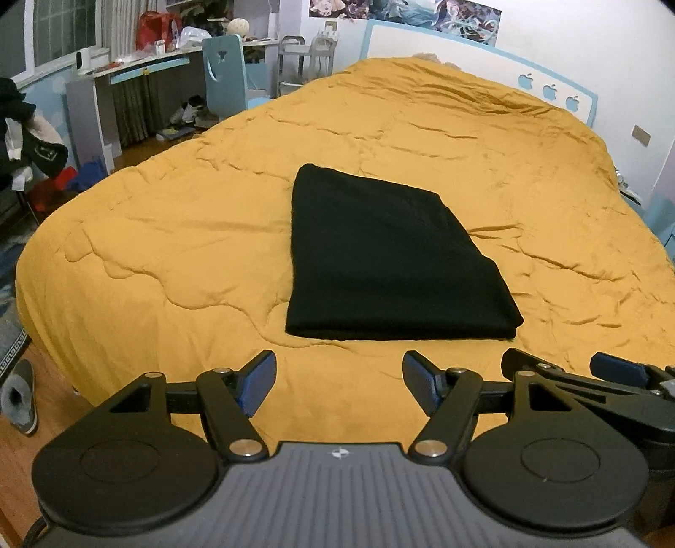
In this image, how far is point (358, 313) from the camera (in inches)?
12.43

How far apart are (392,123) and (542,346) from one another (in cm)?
88.2

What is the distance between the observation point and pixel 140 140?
6.893 feet

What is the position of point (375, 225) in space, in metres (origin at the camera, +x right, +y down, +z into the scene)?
(0.047, -0.085, 0.436)

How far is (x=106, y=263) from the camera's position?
32.3cm

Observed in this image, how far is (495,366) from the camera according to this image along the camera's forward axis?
1.036 ft

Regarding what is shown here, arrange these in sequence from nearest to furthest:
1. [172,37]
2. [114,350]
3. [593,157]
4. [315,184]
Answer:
[114,350] < [315,184] < [593,157] < [172,37]

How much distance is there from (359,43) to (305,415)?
2.44m

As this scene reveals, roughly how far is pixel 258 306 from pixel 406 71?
178.4 centimetres

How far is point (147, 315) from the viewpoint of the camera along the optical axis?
0.958ft

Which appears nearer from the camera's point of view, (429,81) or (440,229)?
(440,229)

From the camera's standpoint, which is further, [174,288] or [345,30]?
[345,30]

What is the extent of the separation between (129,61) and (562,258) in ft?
8.73

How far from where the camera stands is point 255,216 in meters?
0.46

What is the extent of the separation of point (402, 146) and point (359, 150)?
0.14 meters

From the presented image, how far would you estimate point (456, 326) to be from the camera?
329 mm

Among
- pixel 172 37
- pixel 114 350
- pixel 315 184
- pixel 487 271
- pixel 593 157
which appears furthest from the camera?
pixel 172 37

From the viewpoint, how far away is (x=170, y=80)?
83.02 inches

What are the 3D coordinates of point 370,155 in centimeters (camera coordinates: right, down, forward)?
(6.7, -30.8, 70.7)

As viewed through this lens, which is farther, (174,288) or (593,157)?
(593,157)

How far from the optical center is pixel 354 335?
312mm

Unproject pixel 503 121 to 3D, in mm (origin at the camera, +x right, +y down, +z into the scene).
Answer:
(870, -884, 1383)

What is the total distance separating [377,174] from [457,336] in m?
0.42
